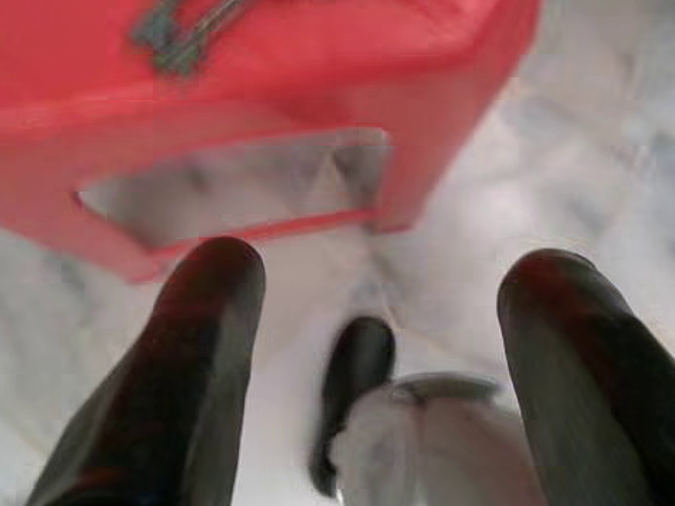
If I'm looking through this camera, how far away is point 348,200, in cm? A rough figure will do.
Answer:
64
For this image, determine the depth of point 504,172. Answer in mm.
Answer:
658
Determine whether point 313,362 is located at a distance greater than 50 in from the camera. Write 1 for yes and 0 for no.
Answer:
0
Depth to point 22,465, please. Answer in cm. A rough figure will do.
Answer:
61
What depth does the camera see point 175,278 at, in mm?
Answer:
92
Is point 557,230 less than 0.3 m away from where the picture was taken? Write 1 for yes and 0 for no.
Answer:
0
